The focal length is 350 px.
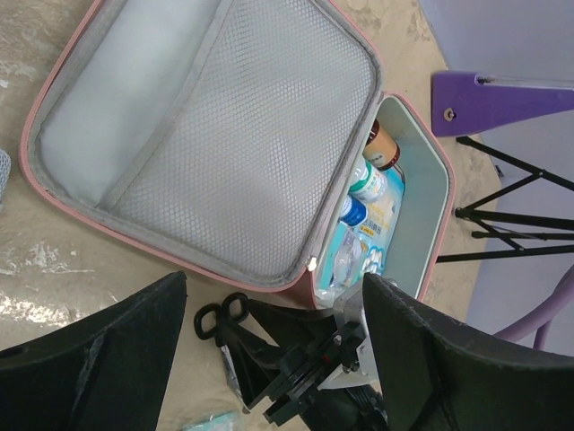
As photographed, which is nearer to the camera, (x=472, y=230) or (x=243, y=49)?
(x=243, y=49)

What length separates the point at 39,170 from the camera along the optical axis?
0.705 feet

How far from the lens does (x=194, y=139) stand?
256mm

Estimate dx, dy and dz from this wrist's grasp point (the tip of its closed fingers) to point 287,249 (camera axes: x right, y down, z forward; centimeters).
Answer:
(0.4, 0.2, 15.3)

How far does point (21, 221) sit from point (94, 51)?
0.122 meters

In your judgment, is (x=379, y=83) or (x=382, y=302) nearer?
(x=382, y=302)

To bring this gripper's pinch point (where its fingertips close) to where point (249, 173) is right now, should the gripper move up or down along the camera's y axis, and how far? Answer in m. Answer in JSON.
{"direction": "up", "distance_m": 0.060}

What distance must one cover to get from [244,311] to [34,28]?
0.287 meters

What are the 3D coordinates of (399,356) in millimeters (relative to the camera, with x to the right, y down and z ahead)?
(30, 39, 98)

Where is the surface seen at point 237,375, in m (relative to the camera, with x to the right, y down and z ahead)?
(-0.049, 0.137, 0.304)

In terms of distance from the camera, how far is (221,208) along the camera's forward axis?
0.886 feet

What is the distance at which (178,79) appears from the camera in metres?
0.252

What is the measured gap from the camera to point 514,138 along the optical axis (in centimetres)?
77.1

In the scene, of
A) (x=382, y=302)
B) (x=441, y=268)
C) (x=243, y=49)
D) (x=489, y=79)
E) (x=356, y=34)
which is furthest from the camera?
(x=441, y=268)

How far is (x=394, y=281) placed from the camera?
0.492 meters

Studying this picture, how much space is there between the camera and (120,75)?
23.6cm

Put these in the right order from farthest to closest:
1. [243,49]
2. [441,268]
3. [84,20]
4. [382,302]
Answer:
[441,268]
[243,49]
[84,20]
[382,302]

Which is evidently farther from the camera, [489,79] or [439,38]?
[439,38]

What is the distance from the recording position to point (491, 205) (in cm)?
89.9

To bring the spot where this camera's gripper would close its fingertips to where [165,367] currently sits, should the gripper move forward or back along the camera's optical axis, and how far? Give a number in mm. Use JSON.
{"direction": "back", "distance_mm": 29}

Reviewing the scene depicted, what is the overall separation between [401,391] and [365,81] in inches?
11.61

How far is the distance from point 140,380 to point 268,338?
0.293 metres

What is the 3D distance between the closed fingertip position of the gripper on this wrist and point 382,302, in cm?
5.1

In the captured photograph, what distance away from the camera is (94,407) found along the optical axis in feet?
0.251

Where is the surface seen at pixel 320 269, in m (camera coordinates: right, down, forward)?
(0.030, 0.055, 0.377)

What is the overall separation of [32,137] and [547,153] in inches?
36.46

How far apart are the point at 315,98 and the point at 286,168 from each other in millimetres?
68
